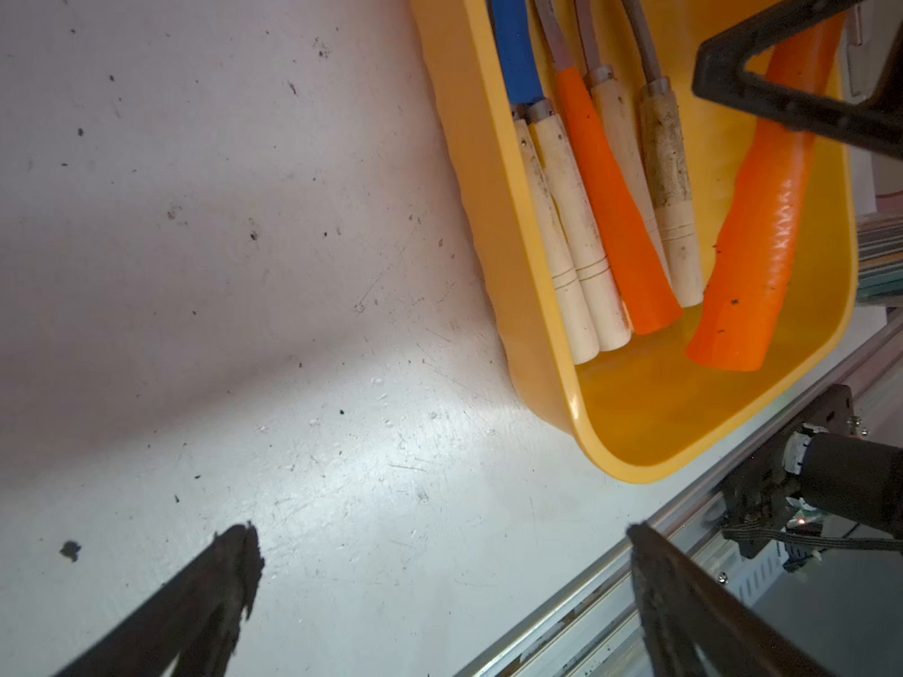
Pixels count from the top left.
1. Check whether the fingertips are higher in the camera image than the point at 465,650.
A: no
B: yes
B: yes
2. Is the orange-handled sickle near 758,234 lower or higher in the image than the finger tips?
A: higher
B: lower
A: higher
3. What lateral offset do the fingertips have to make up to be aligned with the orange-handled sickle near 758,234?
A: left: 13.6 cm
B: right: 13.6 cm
B: right: 13.6 cm
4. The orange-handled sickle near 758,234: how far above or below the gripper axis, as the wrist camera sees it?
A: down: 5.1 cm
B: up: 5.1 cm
B: up: 5.1 cm
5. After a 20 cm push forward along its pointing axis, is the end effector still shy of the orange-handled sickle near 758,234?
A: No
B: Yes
A: No
